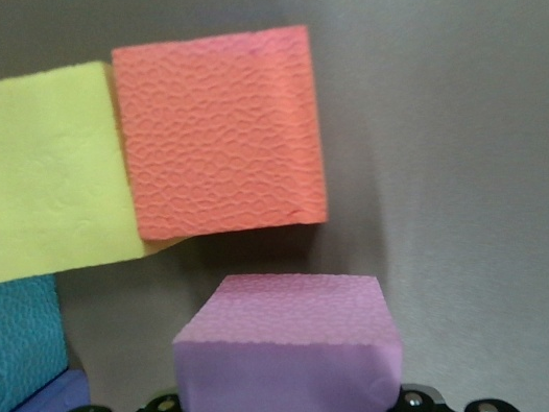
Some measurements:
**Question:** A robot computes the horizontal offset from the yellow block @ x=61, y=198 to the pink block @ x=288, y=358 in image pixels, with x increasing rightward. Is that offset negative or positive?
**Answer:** positive

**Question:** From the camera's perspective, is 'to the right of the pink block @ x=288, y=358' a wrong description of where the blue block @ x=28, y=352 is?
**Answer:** yes

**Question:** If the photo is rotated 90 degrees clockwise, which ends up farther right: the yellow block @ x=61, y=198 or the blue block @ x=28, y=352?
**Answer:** the yellow block

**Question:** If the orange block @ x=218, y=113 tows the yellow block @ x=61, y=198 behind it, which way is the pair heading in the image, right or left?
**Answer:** right

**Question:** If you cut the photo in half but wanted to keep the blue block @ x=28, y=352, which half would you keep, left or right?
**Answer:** left

